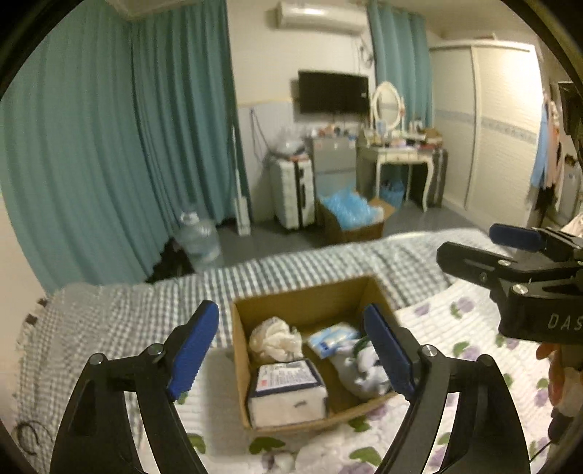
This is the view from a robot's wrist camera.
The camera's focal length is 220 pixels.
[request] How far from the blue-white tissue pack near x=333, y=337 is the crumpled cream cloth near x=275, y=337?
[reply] Roughly 9.4 cm.
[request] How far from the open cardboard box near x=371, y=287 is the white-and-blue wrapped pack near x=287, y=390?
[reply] Roughly 20.5 cm.
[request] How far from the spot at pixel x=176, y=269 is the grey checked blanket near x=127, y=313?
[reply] Roughly 127.1 cm.
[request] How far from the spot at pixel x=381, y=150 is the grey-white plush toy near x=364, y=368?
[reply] Roughly 189.9 cm.
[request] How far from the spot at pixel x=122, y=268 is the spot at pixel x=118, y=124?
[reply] Roughly 104.5 cm.
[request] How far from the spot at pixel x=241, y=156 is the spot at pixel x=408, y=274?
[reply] Roughly 179.8 cm.
